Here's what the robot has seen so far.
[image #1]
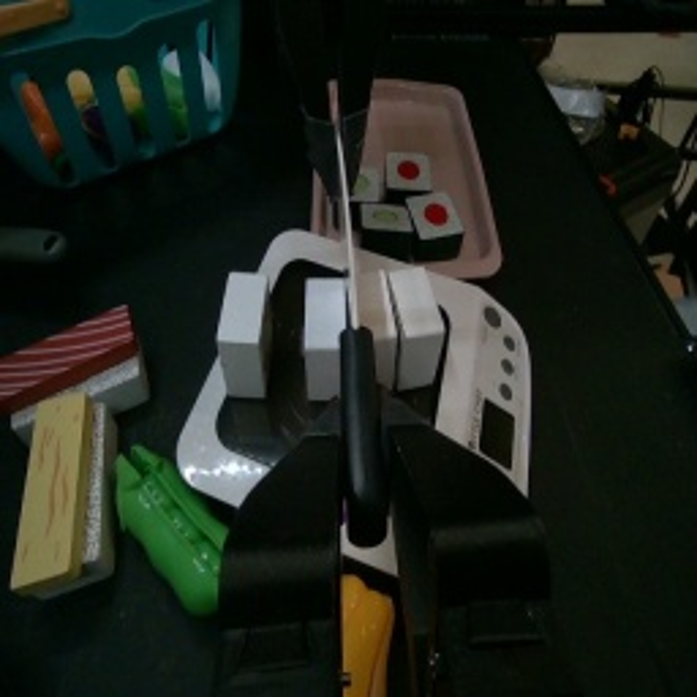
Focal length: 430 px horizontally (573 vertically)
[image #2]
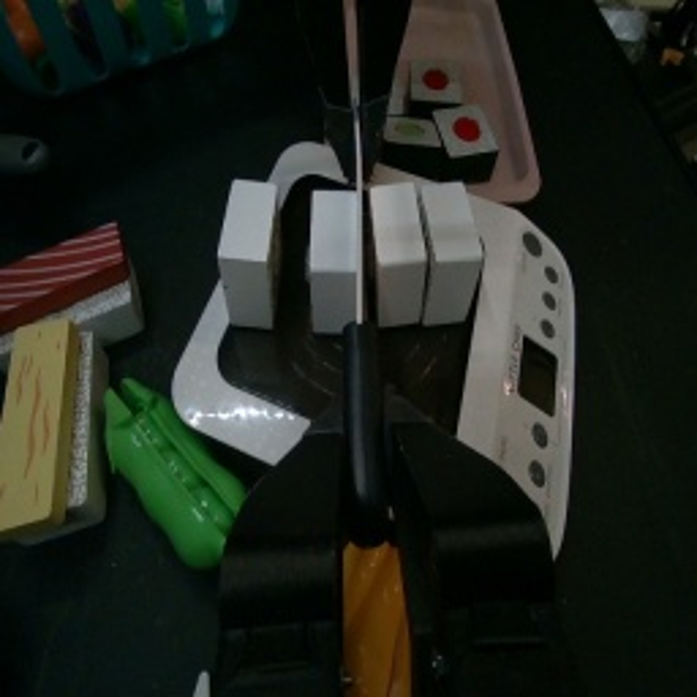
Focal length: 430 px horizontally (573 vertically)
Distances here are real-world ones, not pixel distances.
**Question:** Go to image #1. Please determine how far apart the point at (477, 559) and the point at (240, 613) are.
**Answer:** 4.0 centimetres

